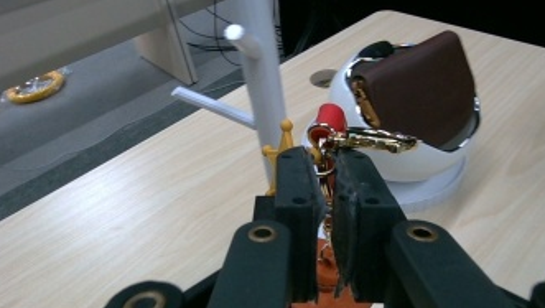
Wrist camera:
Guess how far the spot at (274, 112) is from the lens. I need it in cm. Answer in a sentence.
Seen from the camera, the spot at (274, 112) lies at a depth of 20.5 cm.
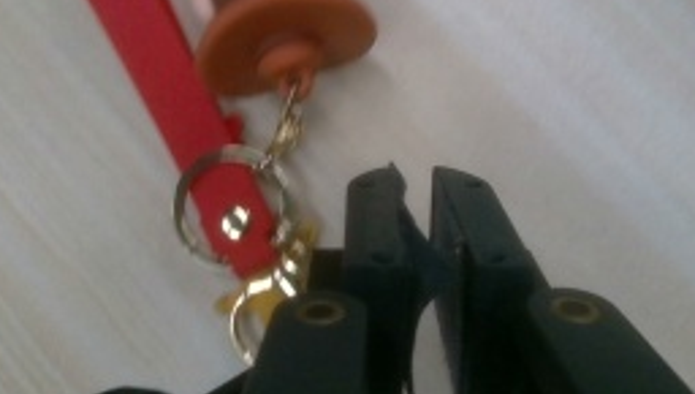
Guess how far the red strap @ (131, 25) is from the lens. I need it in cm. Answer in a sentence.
Seen from the camera, the red strap @ (131, 25) lies at a depth of 14.8 cm.
